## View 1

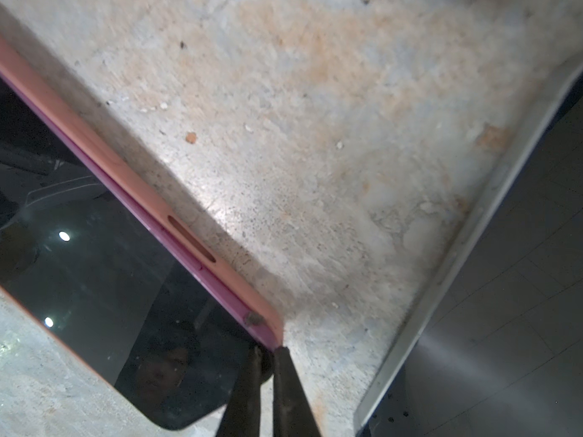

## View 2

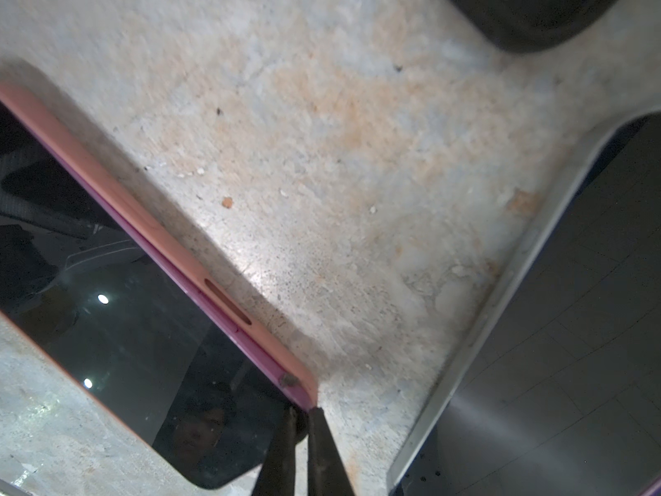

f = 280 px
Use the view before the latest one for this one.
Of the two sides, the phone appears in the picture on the left.
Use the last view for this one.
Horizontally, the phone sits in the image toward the left.
